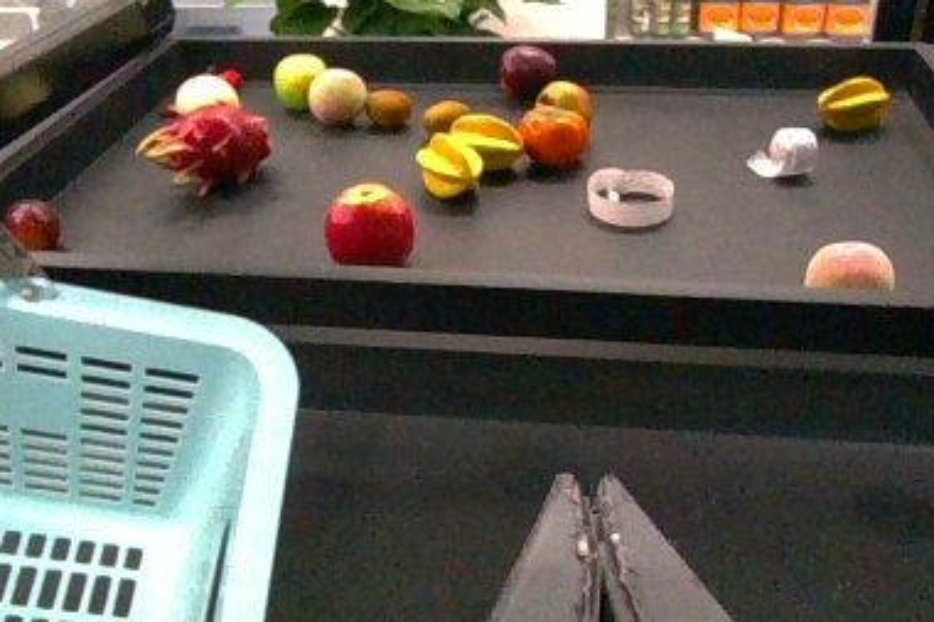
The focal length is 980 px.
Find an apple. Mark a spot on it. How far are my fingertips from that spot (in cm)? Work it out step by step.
Where the fingertips would meet: pixel (559, 499), depth ~ 10.0 cm
Apple: pixel (369, 224), depth ~ 98.2 cm
Ahead = object depth - fingertip depth = 98.2 - 10.0 = 88.2 cm
Right of the fingertips ~ -12.1 cm
Down from the fingertips ~ -7.7 cm
Distance = sqrt(ahead**2 + right**2 + down**2) = sqrt(88.2**2 + (-12.1)**2 + (-7.7)**2) = 89.4 cm
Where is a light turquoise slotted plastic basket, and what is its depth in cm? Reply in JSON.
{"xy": [47, 475], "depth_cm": 53.9}
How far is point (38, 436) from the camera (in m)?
0.52
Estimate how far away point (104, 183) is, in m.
1.19
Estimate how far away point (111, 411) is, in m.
0.50
